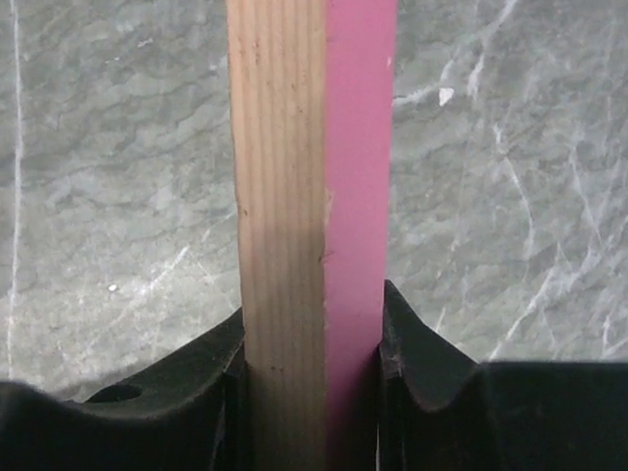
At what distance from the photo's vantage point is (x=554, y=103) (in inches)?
11.47

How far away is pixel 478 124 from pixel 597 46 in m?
0.073

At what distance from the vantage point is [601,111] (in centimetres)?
29.5

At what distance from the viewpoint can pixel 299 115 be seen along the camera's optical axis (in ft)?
0.252

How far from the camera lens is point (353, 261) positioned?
0.281ft

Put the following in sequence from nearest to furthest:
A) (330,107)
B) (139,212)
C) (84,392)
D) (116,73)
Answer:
(330,107) → (116,73) → (139,212) → (84,392)

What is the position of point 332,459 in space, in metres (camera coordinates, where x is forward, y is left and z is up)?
(0.094, -0.003, -0.037)

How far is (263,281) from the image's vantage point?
0.089 metres

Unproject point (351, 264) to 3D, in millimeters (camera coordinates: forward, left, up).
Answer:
(86, -6, -4)

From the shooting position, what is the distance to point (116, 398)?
0.073m

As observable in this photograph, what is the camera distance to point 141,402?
0.070 m

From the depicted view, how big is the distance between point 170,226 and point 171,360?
0.710 ft

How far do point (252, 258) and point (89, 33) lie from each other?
21.8 centimetres

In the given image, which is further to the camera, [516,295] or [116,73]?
[516,295]

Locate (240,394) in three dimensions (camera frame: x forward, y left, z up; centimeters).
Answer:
(8.8, 1.1, -2.4)

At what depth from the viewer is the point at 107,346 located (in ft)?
1.063

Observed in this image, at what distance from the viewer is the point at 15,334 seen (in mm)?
316

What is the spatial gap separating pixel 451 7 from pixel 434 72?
0.032 meters

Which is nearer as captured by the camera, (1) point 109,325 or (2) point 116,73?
(2) point 116,73

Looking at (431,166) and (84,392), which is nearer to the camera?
(431,166)

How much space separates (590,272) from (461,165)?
0.369 ft

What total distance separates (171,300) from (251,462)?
230mm

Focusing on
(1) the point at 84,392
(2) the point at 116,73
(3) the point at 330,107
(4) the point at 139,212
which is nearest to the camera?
(3) the point at 330,107
